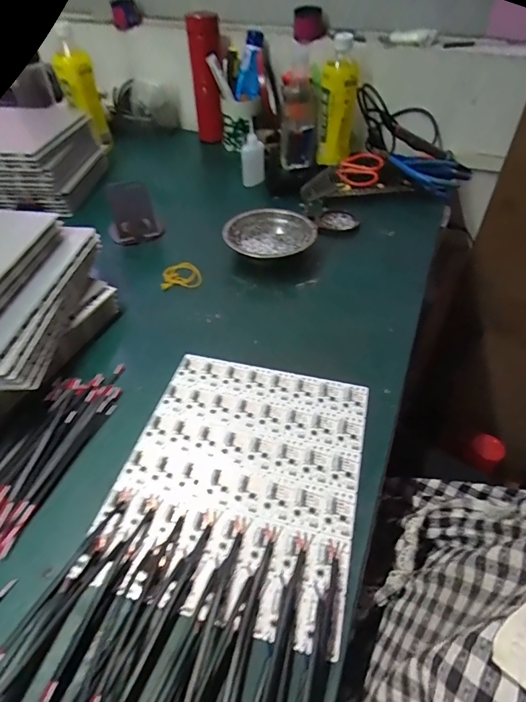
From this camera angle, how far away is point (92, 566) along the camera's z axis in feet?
1.03

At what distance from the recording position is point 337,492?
0.35 meters

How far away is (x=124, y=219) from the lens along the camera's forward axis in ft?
2.01

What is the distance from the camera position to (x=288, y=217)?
0.59m

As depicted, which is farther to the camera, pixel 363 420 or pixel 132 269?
pixel 132 269

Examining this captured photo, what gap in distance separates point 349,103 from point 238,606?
27.31 inches

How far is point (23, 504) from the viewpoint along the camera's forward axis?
1.129 feet

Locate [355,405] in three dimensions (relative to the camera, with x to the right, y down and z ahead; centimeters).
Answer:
(9.3, 5.5, 41.5)

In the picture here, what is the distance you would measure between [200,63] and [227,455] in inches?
28.72

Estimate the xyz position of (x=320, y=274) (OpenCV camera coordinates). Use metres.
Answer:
(0.076, -0.101, 0.550)

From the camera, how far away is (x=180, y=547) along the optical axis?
0.32 metres

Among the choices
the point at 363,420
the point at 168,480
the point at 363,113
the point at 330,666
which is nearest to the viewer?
the point at 330,666

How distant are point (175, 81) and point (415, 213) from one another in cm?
57.9

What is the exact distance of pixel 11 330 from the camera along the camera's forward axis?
38.5 centimetres

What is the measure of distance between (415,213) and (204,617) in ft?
1.92

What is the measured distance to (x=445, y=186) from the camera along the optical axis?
61.3 cm

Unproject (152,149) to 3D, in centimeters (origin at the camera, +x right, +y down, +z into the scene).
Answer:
(-23.4, -42.8, 87.9)

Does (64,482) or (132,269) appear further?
(132,269)

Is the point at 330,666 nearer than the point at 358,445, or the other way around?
the point at 330,666

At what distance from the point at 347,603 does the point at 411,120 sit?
63.7 cm

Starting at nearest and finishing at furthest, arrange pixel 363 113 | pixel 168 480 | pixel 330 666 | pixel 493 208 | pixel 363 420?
pixel 330 666 < pixel 168 480 < pixel 363 420 < pixel 363 113 < pixel 493 208

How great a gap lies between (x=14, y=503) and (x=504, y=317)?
0.98m

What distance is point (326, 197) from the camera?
0.66 metres
